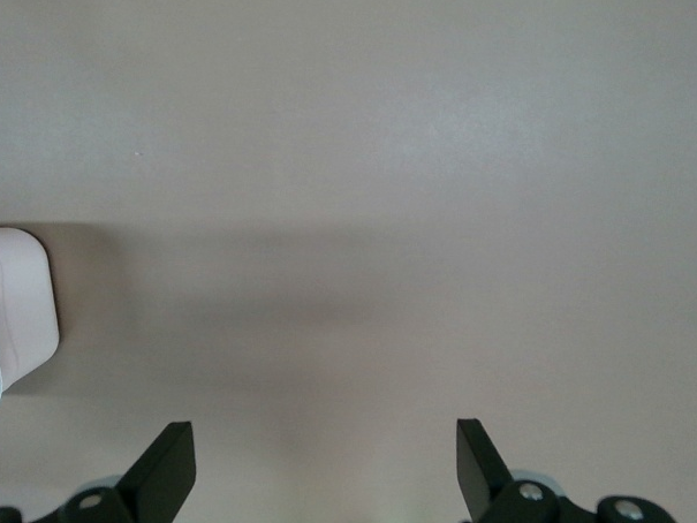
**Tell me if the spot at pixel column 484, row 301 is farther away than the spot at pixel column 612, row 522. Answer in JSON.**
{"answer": true}

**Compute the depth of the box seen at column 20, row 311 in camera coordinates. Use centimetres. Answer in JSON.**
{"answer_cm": 54.7}

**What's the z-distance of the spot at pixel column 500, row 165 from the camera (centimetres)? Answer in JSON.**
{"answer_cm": 53.9}

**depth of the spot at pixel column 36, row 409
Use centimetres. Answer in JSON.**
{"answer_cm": 67.2}

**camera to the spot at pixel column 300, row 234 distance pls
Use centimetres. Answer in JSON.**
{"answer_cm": 58.1}

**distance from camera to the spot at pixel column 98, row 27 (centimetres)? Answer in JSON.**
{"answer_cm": 55.4}

